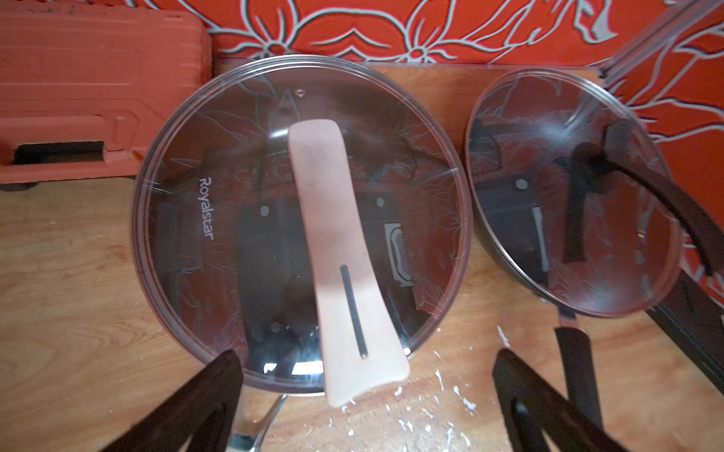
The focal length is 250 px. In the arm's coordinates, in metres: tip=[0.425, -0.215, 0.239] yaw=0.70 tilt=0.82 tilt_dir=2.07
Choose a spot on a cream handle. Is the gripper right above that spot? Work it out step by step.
Cream handle: pixel (336, 242)
Where the gripper would land: (343, 341)
Offset right in the picture ≈ -0.006 m
Offset up in the picture ≈ 0.059 m
Picture right, in the arm's axes = (cos(yaw), sin(yaw)) = (cos(0.70), sin(0.70)) = (0.765, 0.644)
Picture up, in the arm's axes = (-sin(yaw), cos(yaw)) = (-0.644, 0.765)
Move = offset right · picture right + offset up · picture up = -0.006 · (0.765, 0.644) + 0.059 · (-0.644, 0.765) = (-0.043, 0.041) m
New position = tip + move = (0.425, -0.215) + (-0.043, 0.041) = (0.382, -0.174) m
Length of the move = √((-0.043)² + 0.041²) = 0.059 m
Lined up (within 0.02 m)? 0.059 ≥ 0.02, so no
